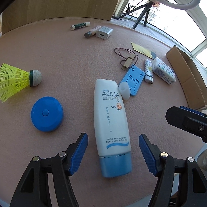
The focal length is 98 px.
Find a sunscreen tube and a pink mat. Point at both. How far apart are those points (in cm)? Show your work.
Sunscreen tube: pixel (111, 120), depth ~ 12.4 cm
Pink mat: pixel (65, 63), depth ~ 15.8 cm
Difference across the image ~ 13.7 cm
Depth difference = 15.8 - 12.4 = 3.4 cm
Distance = sqrt(difference across the image**2 + depth difference**2) = sqrt(13.7**2 + 3.4**2) = 14.1 cm
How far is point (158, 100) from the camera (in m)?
0.207
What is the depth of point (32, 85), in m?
0.114
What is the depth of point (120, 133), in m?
0.121
